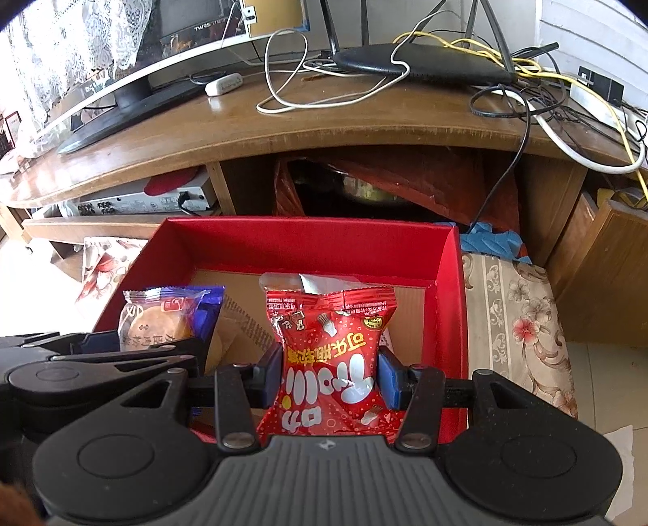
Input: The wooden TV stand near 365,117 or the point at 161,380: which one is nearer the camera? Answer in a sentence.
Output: Between the wooden TV stand near 365,117 and the point at 161,380, the one more in the foreground is the point at 161,380.
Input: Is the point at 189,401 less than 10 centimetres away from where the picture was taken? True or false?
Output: true
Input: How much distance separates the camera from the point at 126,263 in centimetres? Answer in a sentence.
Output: The estimated depth of the point at 126,263 from the camera is 34.7 centimetres.
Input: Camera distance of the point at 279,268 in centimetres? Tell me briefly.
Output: The point at 279,268 is at a depth of 28.8 centimetres.
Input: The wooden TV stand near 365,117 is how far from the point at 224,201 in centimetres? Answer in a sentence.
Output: Between the point at 224,201 and the wooden TV stand near 365,117, the distance is 18.5 centimetres.
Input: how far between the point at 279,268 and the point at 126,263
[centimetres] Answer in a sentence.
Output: From the point at 279,268 to the point at 126,263 it is 23.5 centimetres.
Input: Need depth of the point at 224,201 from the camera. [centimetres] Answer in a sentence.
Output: The camera sees the point at 224,201 at a depth of 32.6 centimetres.
